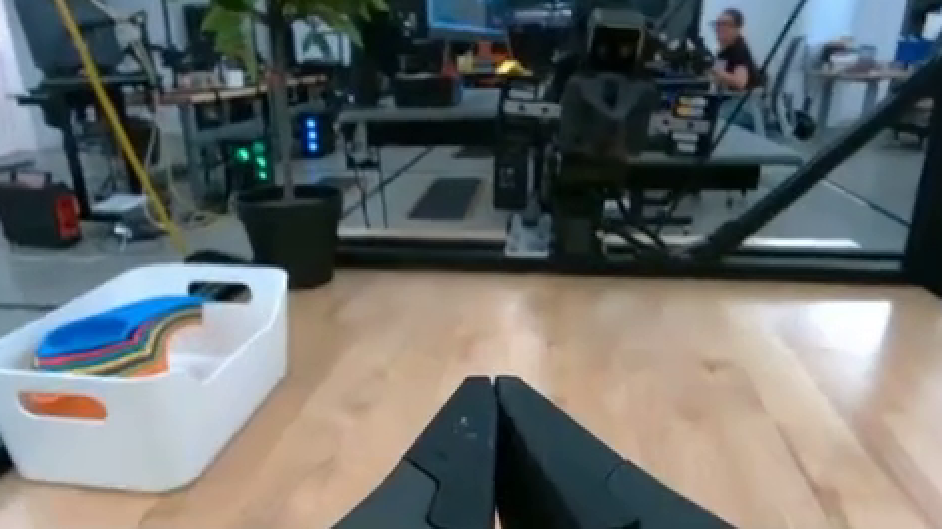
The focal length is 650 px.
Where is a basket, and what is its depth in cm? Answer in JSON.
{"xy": [175, 413], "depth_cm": 37.2}
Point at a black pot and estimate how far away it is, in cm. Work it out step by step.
Pixel: (291, 225)
Edges: (247, 236), (335, 236)
Size in the image = 335 − 247 = 88 px
True size ≈ 9.5 cm
Distance = focal length × true size / size in the image = 650 × 9.5 / 88 = 70.2 cm
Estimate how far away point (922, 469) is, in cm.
39.1
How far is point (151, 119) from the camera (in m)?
4.96
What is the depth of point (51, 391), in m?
0.36
